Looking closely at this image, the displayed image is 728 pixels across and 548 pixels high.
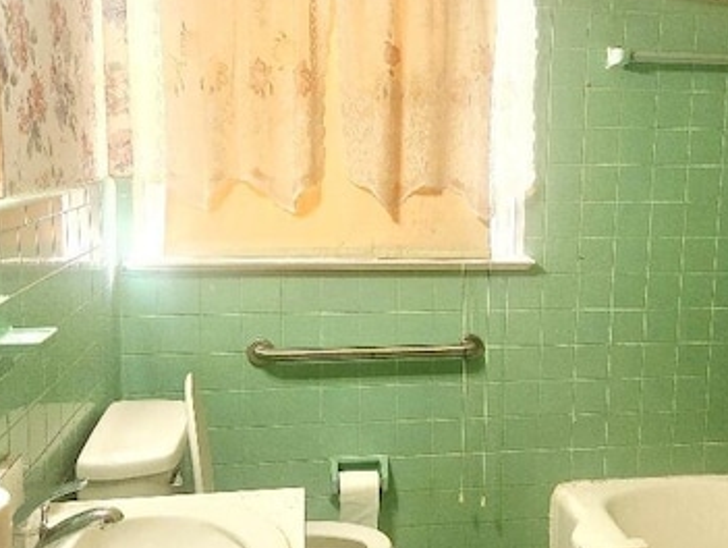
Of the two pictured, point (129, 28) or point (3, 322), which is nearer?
point (3, 322)

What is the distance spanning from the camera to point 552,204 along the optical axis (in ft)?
7.47

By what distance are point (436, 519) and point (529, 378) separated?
509 mm

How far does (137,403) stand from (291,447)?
18.7 inches

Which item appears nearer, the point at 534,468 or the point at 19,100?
the point at 19,100

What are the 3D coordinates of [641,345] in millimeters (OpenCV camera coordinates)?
(847, 218, 2356)

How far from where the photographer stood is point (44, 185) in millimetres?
1654

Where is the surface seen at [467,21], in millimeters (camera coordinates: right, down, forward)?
(282, -682, 2133)

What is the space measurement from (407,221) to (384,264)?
14cm

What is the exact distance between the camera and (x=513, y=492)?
2405 millimetres

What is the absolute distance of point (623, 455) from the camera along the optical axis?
7.90 feet

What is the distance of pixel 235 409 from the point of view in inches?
91.3

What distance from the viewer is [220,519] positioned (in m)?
1.34

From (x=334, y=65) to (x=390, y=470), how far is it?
1.16 metres

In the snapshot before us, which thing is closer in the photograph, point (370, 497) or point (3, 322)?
point (3, 322)

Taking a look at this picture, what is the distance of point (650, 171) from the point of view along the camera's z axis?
7.46 feet

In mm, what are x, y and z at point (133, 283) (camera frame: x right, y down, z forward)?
(-615, 24, 2256)

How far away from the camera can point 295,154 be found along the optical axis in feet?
7.09

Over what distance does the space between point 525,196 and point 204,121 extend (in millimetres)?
901

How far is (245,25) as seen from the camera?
2.11 metres

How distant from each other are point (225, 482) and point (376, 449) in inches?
17.2
